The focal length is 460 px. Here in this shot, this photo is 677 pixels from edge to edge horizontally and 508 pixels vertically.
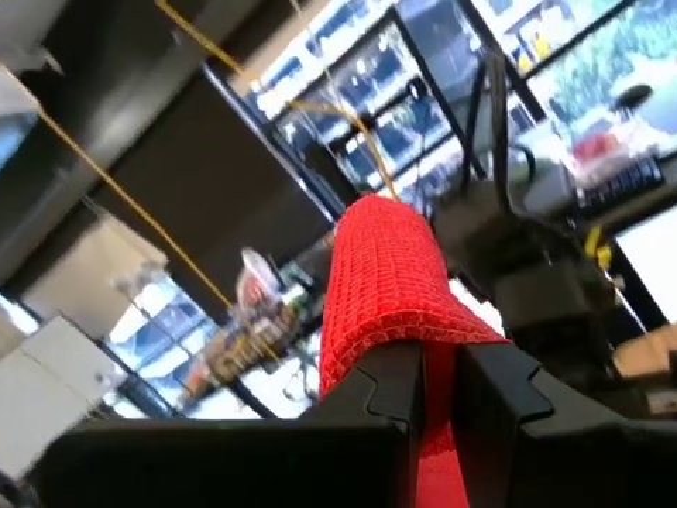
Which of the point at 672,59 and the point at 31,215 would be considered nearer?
the point at 672,59

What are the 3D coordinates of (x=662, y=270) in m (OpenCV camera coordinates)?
(1.539, 0.077, 2.009)

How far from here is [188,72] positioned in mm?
3483

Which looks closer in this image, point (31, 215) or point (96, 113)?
point (96, 113)

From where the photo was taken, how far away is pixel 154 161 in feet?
12.369

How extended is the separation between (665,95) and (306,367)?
325.8cm

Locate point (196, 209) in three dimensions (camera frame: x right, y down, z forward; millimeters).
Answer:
(-1130, -357, 3803)

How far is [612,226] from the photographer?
2.809 ft

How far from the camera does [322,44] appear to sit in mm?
3335

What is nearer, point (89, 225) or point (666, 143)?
point (666, 143)

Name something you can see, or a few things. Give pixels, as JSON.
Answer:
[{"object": "knit strip", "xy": [387, 295]}]

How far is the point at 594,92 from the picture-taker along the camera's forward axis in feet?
9.919

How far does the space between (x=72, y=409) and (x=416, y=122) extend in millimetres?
4023

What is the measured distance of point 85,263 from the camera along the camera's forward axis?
4565 mm

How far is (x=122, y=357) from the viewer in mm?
4878

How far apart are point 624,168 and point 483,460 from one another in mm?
1003

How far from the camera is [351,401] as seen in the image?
6.4cm

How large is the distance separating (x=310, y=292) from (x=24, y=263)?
3469mm
